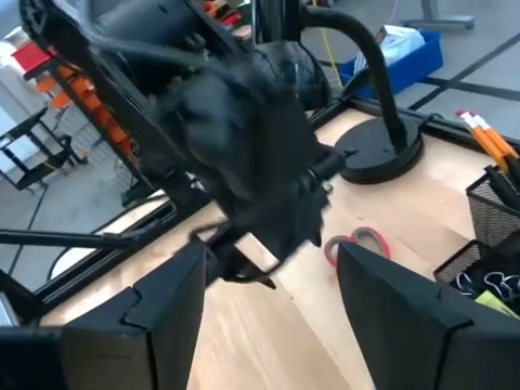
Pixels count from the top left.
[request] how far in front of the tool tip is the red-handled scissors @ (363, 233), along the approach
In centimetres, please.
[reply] 29.2 centimetres
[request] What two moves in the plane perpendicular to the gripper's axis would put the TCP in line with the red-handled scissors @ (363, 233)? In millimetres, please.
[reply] right 145 millimetres / down 137 millimetres
